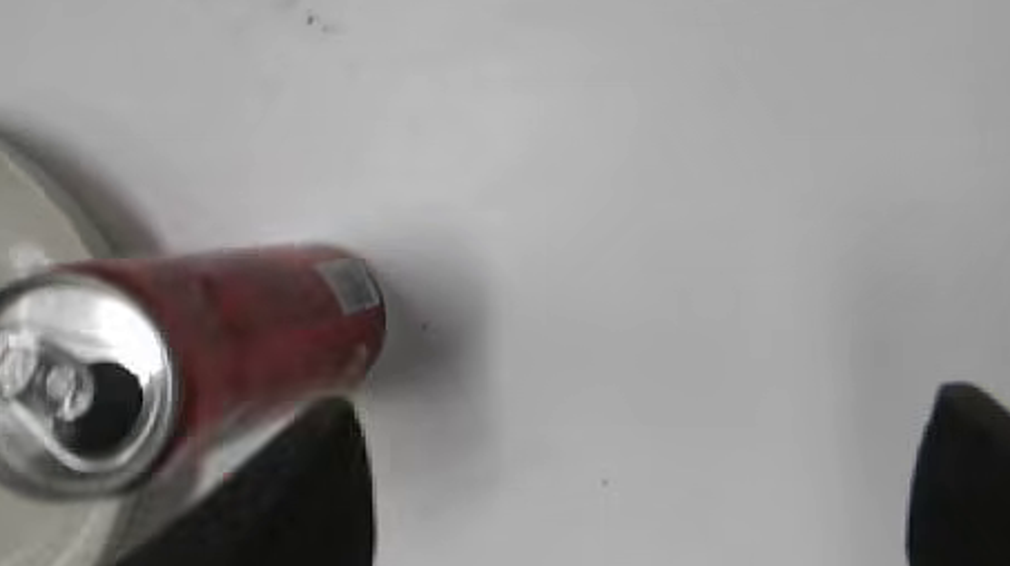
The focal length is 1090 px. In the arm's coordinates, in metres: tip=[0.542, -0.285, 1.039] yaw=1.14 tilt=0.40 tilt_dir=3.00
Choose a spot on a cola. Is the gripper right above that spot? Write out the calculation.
Cola: pixel (181, 350)
Where the gripper would land: (722, 295)
Error right in the picture ≈ -0.119 m
Error up in the picture ≈ -0.002 m
Picture right, in the arm's axes = (cos(yaw), sin(yaw)) = (cos(1.14), sin(1.14)) = (0.418, 0.909)
Picture up, in the arm's axes = (-sin(yaw), cos(yaw)) = (-0.909, 0.418)
Move = error right · picture right + error up · picture up = -0.119 · (0.418, 0.909) + (-0.002) · (-0.909, 0.418) = (-0.048, -0.109) m
Goal = tip + move = (0.542, -0.285) + (-0.048, -0.109) = (0.494, -0.394) m
Length of the move = √((-0.048)² + (-0.109)²) = 0.119 m
Lined up (within 0.02 m)? 0.119 ≥ 0.02, so no
